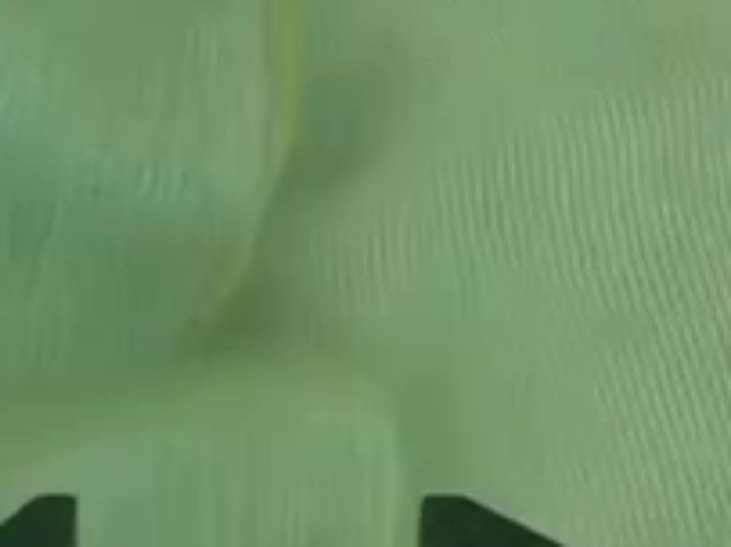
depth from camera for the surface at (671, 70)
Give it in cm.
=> 20.5 cm.
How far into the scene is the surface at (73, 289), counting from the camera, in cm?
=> 18.0 cm.
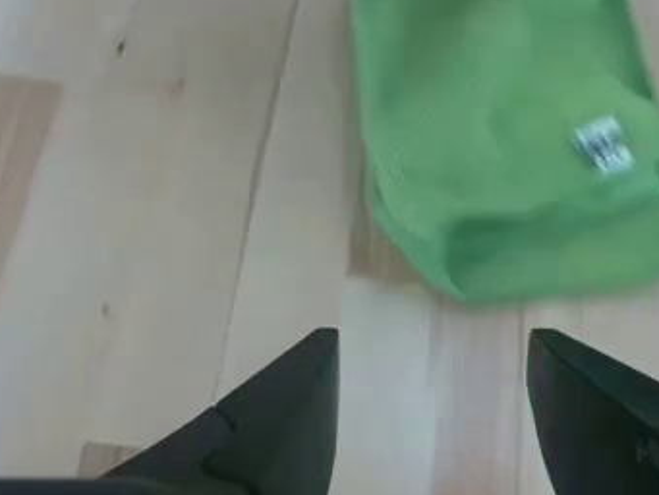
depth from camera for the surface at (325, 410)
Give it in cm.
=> 8.9 cm.
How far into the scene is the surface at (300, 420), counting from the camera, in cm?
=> 7.4 cm.
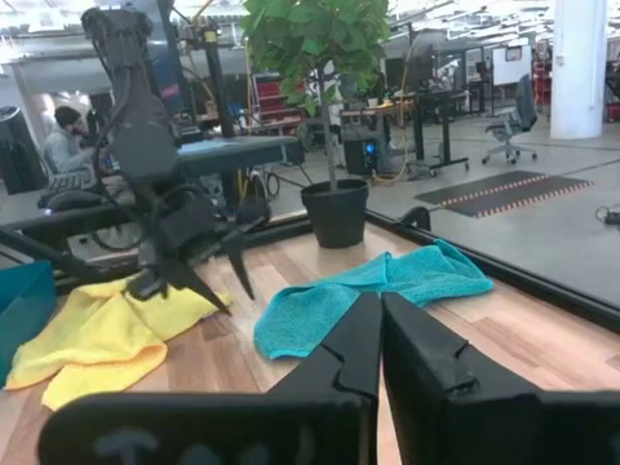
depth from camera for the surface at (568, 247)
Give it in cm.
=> 253.9 cm.
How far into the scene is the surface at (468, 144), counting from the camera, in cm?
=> 522.7 cm.
